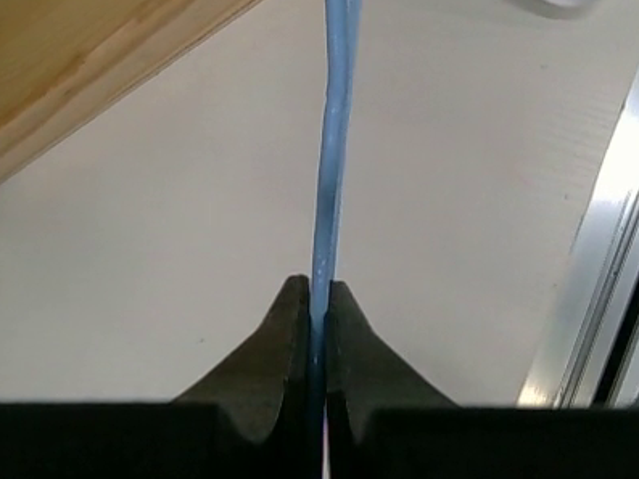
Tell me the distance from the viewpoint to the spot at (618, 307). ~32.8 centimeters
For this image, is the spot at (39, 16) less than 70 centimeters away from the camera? yes
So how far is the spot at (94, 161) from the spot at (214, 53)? ~12.5 centimeters
